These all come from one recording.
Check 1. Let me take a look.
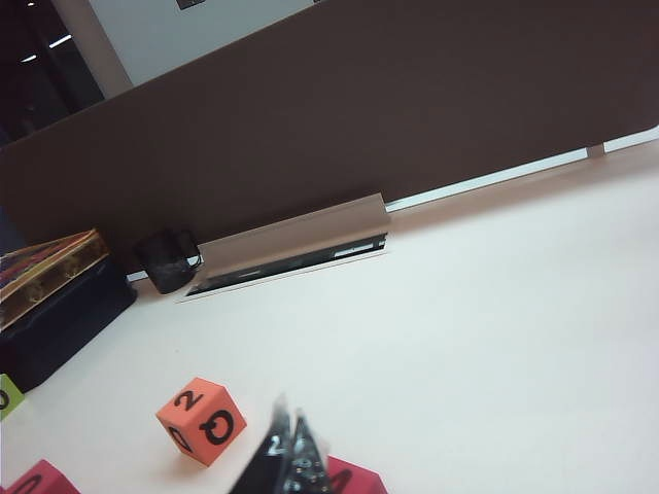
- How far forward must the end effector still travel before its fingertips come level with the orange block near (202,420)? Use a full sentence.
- The forward distance from the fingertips along the gripper's pointing direction to the orange block near (202,420) is 21.7 cm.
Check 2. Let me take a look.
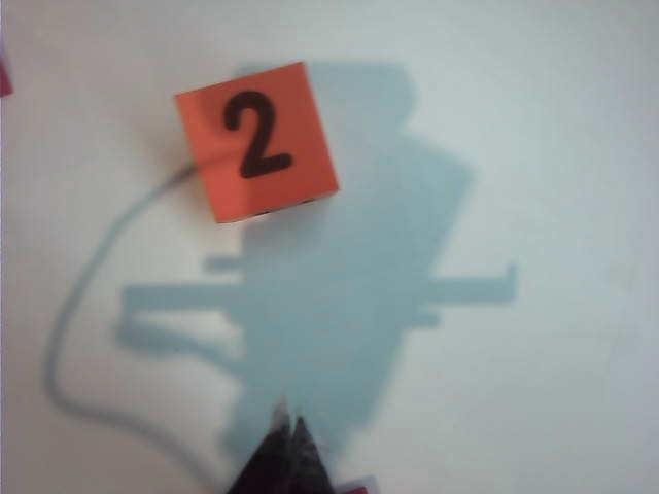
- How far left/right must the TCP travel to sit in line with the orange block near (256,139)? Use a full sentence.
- The left-right offset of the orange block near (256,139) with respect to the end effector is 2.3 cm to the left.
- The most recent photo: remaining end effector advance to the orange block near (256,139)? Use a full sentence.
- For the fingertips to be even with the orange block near (256,139), the arm must advance 10.9 cm.
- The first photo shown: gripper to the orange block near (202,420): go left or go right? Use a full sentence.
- To reach the orange block near (202,420), the hand has to go left.
